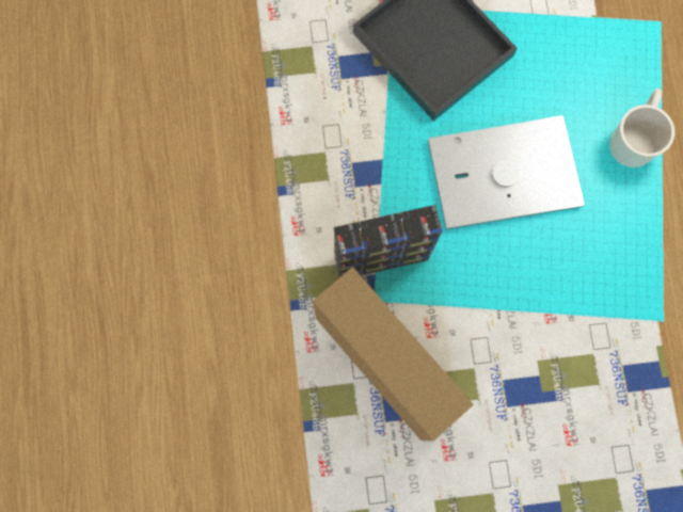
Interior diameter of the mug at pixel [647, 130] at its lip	7 cm
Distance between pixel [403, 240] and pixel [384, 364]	15 cm
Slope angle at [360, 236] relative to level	0°
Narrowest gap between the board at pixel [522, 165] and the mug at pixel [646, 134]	6 cm
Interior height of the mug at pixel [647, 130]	6 cm
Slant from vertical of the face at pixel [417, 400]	90°
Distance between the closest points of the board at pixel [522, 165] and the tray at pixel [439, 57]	3 cm
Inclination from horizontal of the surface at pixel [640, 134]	1°
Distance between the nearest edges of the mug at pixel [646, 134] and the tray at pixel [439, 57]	18 cm
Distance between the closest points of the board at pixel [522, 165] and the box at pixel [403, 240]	4 cm
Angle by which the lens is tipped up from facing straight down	12°
